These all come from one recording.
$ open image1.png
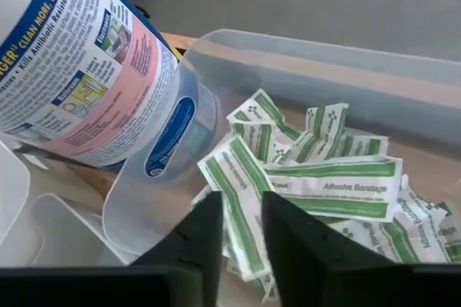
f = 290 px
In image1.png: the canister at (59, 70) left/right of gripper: left
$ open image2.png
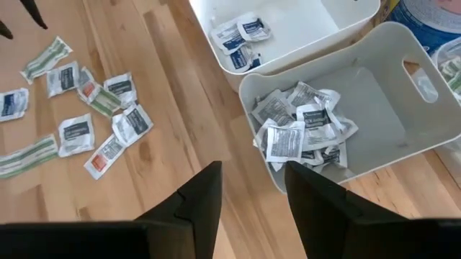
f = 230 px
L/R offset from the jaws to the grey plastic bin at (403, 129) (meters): 0.202 right
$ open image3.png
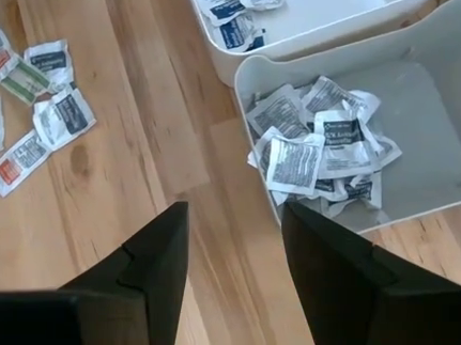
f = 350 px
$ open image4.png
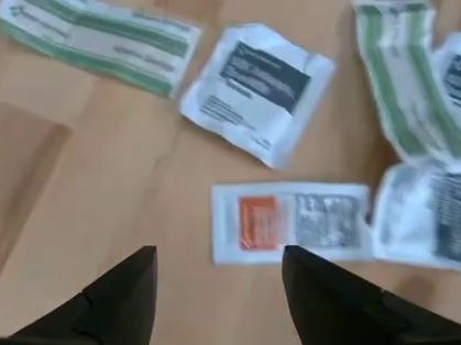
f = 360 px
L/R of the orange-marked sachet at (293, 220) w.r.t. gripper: right
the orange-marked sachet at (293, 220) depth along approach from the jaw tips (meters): 0.036
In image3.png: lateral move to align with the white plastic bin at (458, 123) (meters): 0.206 right
